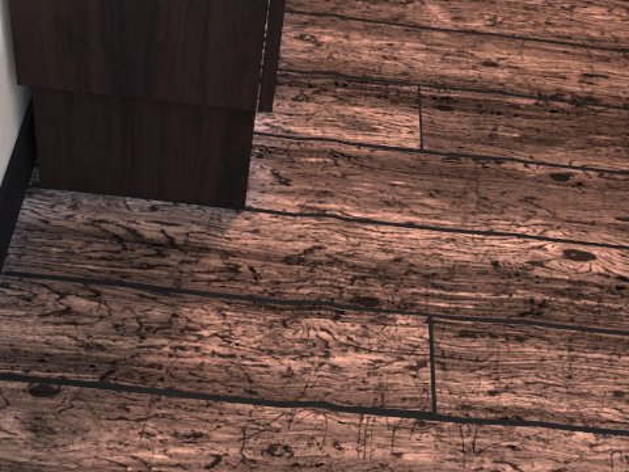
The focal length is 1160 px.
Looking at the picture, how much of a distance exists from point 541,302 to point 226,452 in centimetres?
58

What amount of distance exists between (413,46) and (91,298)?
36.4 inches

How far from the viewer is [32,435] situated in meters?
1.49

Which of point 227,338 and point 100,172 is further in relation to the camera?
point 100,172

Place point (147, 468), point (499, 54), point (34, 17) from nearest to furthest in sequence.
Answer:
point (147, 468) → point (34, 17) → point (499, 54)

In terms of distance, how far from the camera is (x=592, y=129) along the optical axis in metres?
2.16

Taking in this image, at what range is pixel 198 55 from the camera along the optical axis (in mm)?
1651

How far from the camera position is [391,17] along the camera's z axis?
93.6 inches

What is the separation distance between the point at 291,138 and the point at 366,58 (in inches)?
12.2

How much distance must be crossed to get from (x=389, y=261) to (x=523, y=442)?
39 centimetres

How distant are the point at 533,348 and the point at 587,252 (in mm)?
256

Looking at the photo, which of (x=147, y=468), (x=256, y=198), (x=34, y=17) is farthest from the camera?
(x=256, y=198)

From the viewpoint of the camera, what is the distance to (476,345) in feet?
5.59

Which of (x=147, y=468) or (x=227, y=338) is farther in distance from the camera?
(x=227, y=338)

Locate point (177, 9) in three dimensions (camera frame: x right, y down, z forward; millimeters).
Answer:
(-182, -299, 1600)

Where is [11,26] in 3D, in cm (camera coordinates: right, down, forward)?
(-43, -29, 169)

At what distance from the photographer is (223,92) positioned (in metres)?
1.70

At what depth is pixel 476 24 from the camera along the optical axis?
240 cm

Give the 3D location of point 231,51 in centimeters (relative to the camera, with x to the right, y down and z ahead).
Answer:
(-11, -25, 164)

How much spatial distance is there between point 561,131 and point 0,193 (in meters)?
1.02

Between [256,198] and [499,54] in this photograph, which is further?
[499,54]

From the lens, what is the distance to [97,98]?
173 centimetres

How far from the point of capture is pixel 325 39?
2286 mm
